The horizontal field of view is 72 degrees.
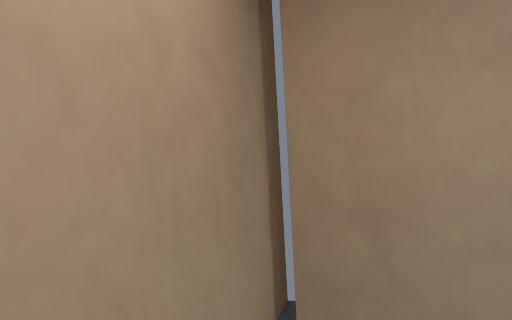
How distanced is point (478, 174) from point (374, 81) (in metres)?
0.951

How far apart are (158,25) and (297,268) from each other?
6.747 feet

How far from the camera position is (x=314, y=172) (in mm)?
2727

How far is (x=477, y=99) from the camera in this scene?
93.85 inches

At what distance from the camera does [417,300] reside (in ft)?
8.244

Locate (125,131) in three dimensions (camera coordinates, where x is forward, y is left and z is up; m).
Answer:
(1.259, 0.467, 0.102)

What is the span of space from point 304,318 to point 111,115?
7.464 feet

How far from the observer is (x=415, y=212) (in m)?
2.510

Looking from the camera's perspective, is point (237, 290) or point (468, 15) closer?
point (237, 290)

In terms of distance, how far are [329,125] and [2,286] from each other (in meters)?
2.266

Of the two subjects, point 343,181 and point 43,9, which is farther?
point 343,181

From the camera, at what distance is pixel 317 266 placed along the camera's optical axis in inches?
107.41

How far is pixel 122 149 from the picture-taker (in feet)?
4.063

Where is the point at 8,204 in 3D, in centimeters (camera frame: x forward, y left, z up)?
(83.9, 59.1, -10.6)

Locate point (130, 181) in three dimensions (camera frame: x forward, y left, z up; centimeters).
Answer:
(127.1, 45.3, -7.8)

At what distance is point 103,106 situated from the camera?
1160 millimetres

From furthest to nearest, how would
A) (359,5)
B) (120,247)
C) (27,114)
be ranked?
(359,5)
(120,247)
(27,114)

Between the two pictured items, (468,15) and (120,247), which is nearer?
(120,247)

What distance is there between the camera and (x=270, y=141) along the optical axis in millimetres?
3117

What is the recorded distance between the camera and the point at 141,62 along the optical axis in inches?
53.96

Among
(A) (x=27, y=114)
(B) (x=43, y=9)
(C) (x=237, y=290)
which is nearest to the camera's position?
(A) (x=27, y=114)

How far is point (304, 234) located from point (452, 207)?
1063 millimetres

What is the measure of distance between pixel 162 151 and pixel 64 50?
561 millimetres
